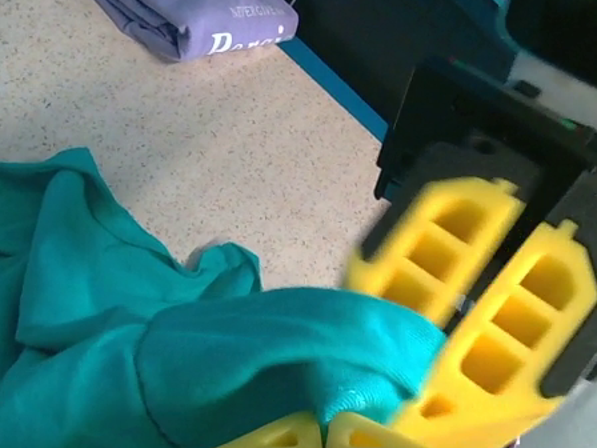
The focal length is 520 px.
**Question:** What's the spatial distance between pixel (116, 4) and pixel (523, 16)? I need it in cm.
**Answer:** 51.7

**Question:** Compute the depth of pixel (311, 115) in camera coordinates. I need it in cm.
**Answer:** 63.6

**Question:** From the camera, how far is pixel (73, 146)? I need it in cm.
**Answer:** 44.2

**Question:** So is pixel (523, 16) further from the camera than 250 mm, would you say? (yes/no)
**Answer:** no

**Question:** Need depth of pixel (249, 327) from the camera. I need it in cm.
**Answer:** 10.5

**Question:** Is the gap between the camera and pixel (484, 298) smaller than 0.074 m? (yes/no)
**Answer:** no

